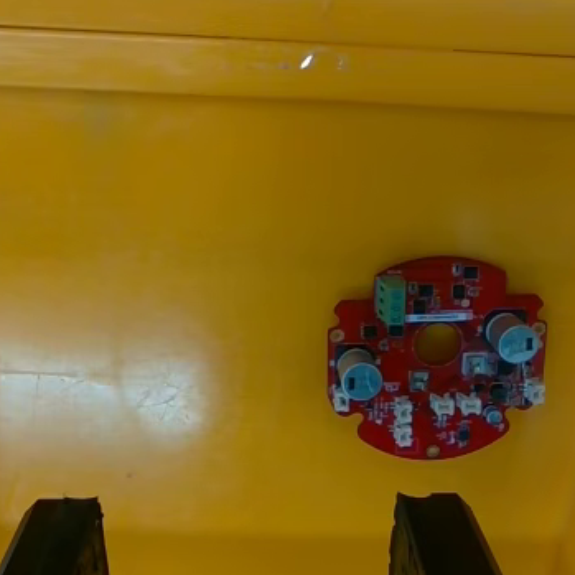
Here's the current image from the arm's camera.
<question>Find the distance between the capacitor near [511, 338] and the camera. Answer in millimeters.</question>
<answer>The range from the camera to the capacitor near [511, 338] is 250 mm.</answer>
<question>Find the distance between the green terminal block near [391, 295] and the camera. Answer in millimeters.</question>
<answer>The range from the camera to the green terminal block near [391, 295] is 253 mm.</answer>
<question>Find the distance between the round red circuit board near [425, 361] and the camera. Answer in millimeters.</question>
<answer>The range from the camera to the round red circuit board near [425, 361] is 272 mm.</answer>
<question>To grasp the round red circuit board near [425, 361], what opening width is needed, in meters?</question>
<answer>The true width of the round red circuit board near [425, 361] is 0.090 m.</answer>
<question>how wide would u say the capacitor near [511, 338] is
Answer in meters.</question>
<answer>The capacitor near [511, 338] has a width of 0.015 m.</answer>
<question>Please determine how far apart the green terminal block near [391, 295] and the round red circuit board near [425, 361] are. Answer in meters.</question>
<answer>The segment joining the green terminal block near [391, 295] and the round red circuit board near [425, 361] has a length of 0.040 m.</answer>
